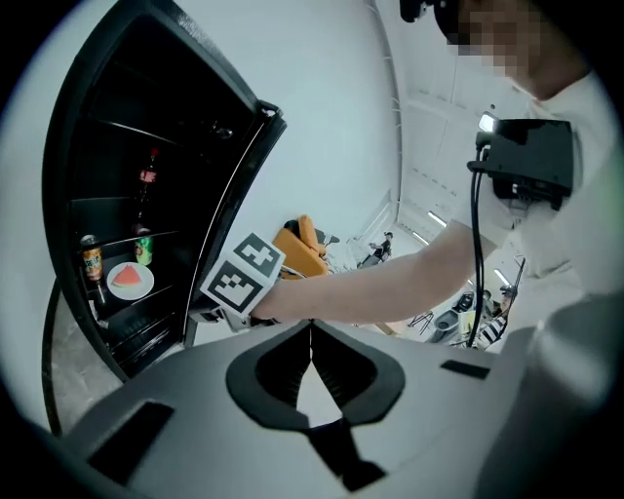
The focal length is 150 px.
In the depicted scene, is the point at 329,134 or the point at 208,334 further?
the point at 329,134

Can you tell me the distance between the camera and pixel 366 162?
69.88 inches

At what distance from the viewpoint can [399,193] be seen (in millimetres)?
3717

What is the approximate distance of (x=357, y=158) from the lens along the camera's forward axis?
159.9cm

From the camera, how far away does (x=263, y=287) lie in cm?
13.8

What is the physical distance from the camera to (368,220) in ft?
11.419

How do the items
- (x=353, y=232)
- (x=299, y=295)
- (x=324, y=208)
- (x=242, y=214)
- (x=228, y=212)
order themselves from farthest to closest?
(x=353, y=232) → (x=324, y=208) → (x=242, y=214) → (x=228, y=212) → (x=299, y=295)

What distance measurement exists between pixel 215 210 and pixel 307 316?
0.370 meters

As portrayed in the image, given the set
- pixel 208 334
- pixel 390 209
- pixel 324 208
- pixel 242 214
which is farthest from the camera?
pixel 390 209

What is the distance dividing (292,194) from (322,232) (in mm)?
881

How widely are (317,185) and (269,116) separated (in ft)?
4.150

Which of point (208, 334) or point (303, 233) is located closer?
point (208, 334)

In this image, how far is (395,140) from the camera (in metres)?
1.855

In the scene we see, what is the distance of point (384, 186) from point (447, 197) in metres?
1.372

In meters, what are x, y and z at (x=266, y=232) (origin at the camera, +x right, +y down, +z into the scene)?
(-0.461, -0.170, 1.428)

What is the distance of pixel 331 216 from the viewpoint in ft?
6.894

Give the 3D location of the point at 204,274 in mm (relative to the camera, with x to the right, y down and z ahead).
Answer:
(-359, 83, 420)

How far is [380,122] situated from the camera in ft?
4.520

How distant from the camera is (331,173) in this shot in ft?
4.912

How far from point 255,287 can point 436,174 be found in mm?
3490

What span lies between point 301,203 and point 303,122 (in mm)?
763

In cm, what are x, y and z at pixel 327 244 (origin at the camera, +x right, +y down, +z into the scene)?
(22.6, -8.4, 231.5)

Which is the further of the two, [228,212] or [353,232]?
[353,232]
